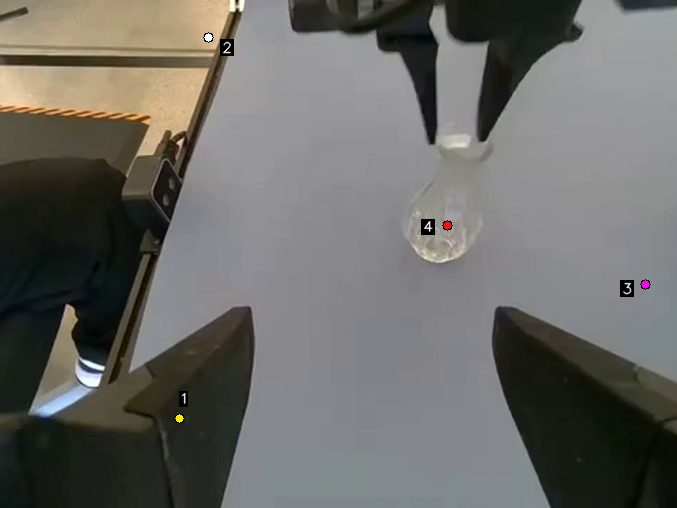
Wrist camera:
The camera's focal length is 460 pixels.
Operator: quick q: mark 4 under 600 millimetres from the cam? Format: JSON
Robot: {"result": true}
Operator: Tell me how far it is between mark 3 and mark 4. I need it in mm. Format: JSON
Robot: {"result_mm": 158}
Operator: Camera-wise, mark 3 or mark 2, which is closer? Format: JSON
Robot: {"result": "mark 3"}
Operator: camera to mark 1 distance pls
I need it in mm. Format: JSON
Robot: {"result_mm": 63}
